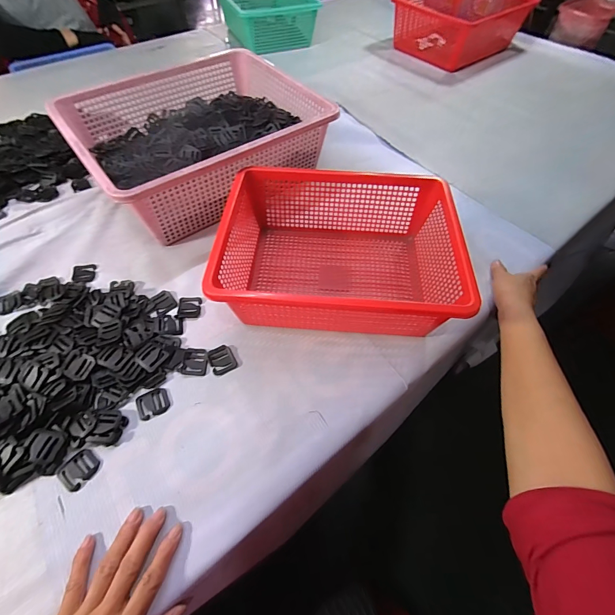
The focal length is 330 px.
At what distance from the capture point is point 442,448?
87.4 cm

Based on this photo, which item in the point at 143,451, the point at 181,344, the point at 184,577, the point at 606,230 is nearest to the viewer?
the point at 184,577

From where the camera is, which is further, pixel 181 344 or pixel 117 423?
pixel 181 344

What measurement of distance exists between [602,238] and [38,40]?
1949mm

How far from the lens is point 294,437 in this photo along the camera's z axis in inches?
14.36

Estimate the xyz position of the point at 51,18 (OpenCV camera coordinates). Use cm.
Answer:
(-84.3, -94.9, 107.2)

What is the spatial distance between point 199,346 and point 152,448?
0.413 feet

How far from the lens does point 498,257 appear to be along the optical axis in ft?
1.677

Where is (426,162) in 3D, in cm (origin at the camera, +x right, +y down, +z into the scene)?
(24.4, -29.7, 67.0)

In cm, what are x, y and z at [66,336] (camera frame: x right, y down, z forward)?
(-29.6, 3.6, 40.1)

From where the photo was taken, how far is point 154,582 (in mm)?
282

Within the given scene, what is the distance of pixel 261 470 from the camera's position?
1.138 ft

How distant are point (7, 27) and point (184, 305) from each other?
1285mm

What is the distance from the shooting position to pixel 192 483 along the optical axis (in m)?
0.336

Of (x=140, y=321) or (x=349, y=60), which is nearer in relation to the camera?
(x=140, y=321)

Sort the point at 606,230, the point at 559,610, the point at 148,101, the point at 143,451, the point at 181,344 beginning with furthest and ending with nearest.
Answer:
the point at 606,230, the point at 148,101, the point at 181,344, the point at 143,451, the point at 559,610

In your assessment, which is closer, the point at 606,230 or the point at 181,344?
the point at 181,344

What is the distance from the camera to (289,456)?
0.354 m

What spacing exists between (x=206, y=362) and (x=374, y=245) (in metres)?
0.316

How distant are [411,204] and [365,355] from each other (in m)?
0.244

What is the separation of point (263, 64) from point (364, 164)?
267 millimetres

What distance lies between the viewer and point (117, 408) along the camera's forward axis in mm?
373

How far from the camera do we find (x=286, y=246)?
527 millimetres
